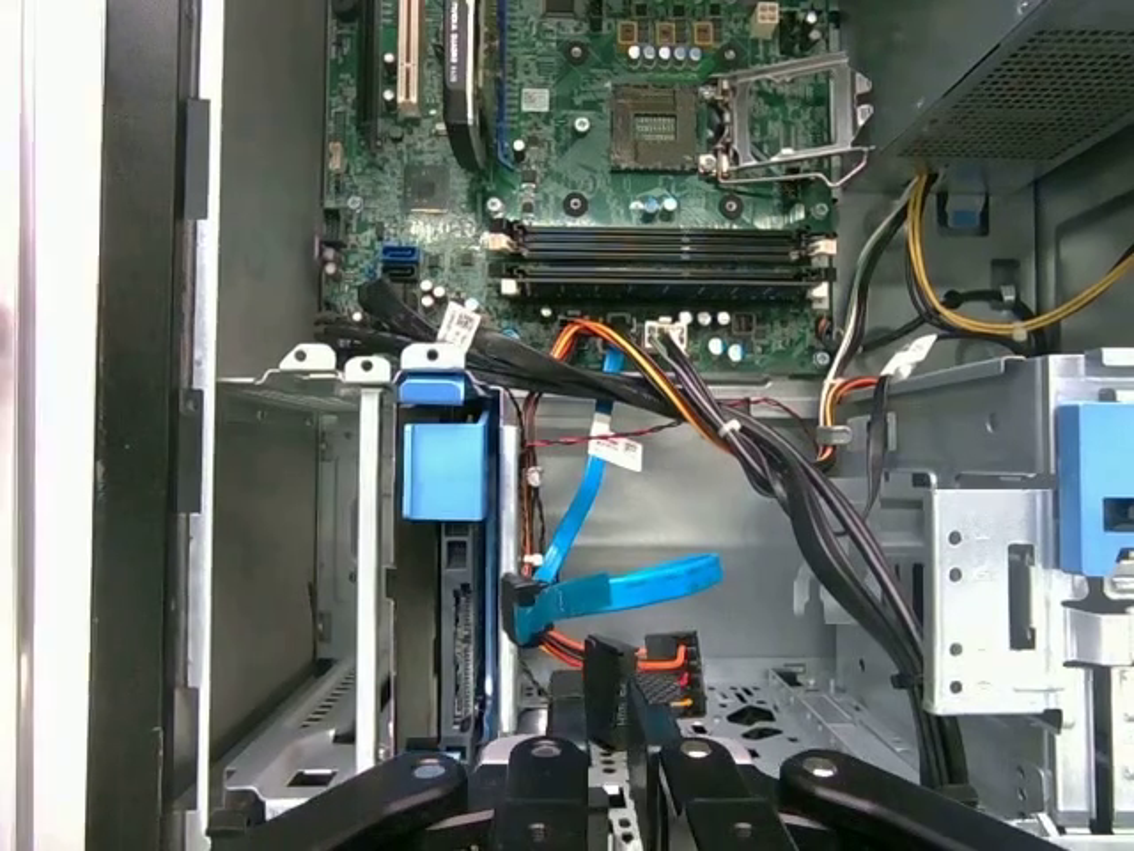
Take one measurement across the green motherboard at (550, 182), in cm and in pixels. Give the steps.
Physical size ~ 23.9 cm
Opposite edges: (326, 178), (826, 187)
Size in pixels = sqrt((826 - 326)**2 + (187 - 178)**2) = 500 px
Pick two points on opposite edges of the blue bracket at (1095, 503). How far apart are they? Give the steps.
Physical size ~ 4.5 cm
Opposite edges: (1095, 403), (1095, 577)
Size in pixels = 577 - 403 = 174 px
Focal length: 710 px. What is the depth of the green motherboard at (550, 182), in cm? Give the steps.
Depth = focal length * physical size / size in pixels = 710 * 23.9 / 500 = 33.9 cm
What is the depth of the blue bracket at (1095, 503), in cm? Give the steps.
Depth = focal length * physical size / size in pixels = 710 * 4.5 / 174 = 18.4 cm
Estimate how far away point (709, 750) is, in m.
0.115
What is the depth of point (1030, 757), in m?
0.200
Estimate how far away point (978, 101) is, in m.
0.262
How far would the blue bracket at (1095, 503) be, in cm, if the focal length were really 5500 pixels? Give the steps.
Depth = focal length * physical size / size in pixels = 5500 * 4.5 / 174 = 142.2 cm
